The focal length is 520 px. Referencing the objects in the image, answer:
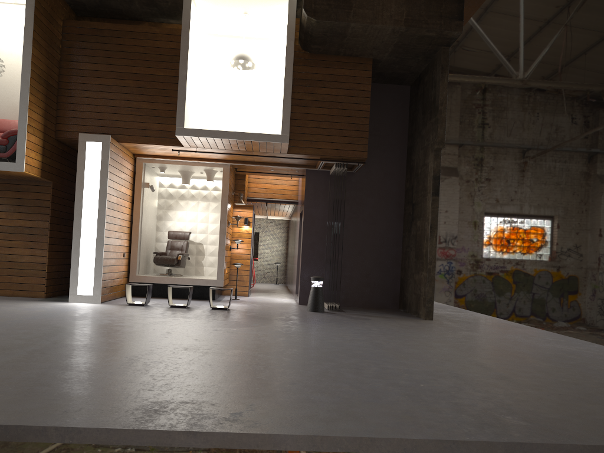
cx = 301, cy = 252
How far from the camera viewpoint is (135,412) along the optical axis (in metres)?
3.22

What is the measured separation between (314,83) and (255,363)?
22.9ft

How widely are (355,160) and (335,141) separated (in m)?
0.57

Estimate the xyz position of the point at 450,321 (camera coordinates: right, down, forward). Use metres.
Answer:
(2.79, 1.29, 9.84)

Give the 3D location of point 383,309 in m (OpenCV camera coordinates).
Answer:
(1.82, 1.26, 11.63)

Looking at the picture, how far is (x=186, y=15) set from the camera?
9.23 meters

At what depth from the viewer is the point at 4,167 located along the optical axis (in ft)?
28.8

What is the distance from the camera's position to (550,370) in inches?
211

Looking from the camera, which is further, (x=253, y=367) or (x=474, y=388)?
(x=253, y=367)

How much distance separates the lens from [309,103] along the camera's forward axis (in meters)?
10.3

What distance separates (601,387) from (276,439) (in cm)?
333

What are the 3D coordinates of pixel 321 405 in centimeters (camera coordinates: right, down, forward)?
(13, 105, 360)

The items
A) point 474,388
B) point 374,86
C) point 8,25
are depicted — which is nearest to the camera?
point 474,388

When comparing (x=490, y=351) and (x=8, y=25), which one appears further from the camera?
(x=8, y=25)

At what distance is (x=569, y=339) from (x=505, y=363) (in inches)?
122

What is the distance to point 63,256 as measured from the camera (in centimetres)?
1072

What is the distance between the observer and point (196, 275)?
13.0 metres

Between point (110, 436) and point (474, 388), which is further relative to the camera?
point (474, 388)

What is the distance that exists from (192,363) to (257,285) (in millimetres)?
14230

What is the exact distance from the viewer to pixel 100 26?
10.0 meters

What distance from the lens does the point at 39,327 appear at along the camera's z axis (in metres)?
6.40

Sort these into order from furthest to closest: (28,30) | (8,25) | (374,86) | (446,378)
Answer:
1. (374,86)
2. (8,25)
3. (28,30)
4. (446,378)

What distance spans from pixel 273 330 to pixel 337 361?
7.22ft
